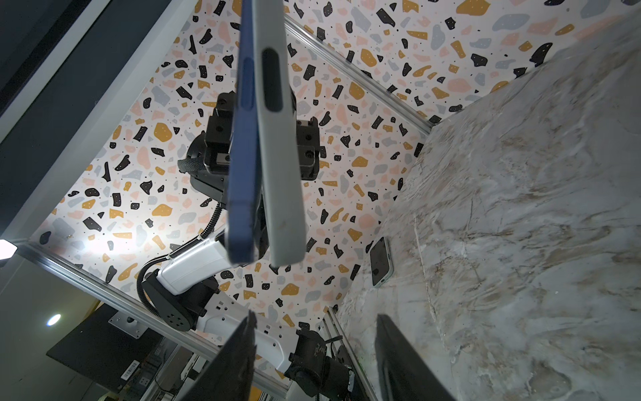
The Euclidean distance from the gripper fingertips to the blue phone seen at (242, 156) is 2.8 inches.
